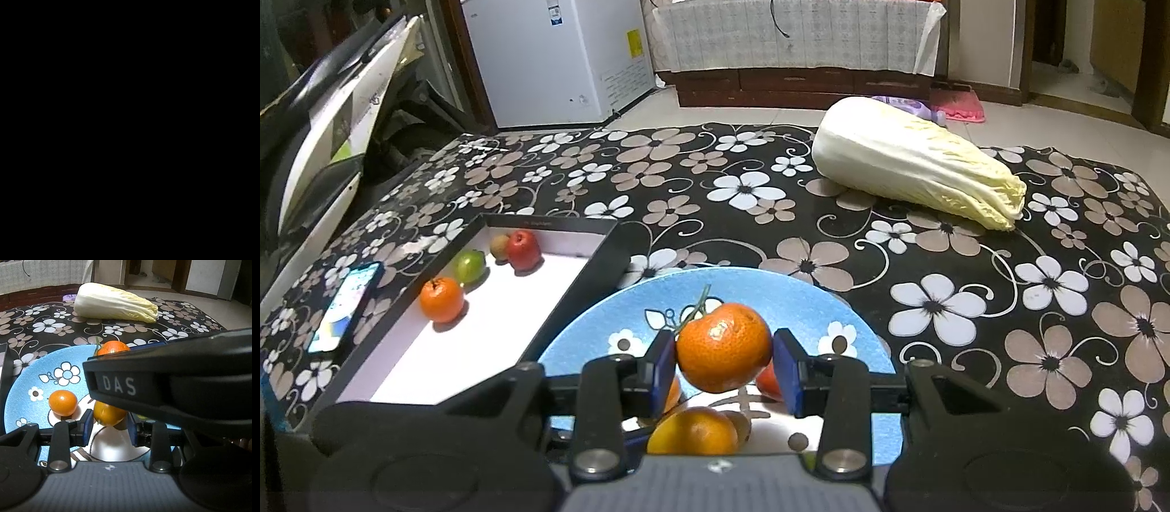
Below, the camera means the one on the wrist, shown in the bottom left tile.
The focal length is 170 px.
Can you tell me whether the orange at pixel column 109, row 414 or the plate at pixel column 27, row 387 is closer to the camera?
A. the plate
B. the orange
B. the orange

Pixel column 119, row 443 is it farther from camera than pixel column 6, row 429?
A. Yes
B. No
A. Yes

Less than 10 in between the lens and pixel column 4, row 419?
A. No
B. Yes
B. Yes

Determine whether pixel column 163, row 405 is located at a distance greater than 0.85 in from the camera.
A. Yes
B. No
A. Yes

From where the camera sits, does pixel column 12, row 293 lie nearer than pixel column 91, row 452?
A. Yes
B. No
B. No

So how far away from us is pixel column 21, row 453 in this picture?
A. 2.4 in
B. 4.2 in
A. 2.4 in

